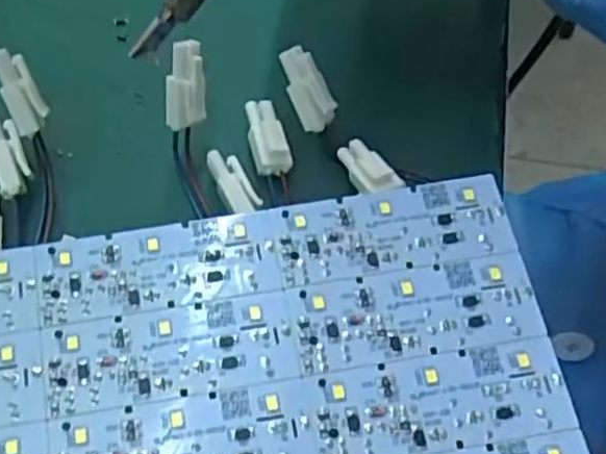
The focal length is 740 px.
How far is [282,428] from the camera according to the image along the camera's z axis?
178 millimetres

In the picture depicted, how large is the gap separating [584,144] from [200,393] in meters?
1.133

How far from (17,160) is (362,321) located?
11.3 centimetres

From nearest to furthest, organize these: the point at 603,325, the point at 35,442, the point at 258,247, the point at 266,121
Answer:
the point at 35,442, the point at 258,247, the point at 266,121, the point at 603,325

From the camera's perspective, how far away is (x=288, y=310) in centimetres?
19.2

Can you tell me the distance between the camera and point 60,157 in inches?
9.23

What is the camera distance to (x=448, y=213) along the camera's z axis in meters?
0.207

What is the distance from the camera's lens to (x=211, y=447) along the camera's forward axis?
175mm

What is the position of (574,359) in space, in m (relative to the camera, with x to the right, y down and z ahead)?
(0.127, 0.063, 0.356)

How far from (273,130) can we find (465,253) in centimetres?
7.2

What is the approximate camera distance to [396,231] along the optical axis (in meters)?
0.204

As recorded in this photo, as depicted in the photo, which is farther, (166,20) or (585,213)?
(585,213)

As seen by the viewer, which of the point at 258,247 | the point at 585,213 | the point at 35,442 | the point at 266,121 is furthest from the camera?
the point at 585,213

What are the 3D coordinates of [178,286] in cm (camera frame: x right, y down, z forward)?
(-3.3, 1.6, 19.2)

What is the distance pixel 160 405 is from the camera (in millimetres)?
178

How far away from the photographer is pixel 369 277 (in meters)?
0.198

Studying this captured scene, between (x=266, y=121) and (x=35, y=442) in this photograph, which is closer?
(x=35, y=442)

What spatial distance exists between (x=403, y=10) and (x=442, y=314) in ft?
0.473

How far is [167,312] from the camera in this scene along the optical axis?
0.189m

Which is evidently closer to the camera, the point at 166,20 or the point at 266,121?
the point at 166,20

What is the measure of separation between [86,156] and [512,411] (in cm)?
14.9

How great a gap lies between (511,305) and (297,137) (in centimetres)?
8.5

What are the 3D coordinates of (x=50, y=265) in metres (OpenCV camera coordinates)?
(-0.068, 0.010, 0.192)
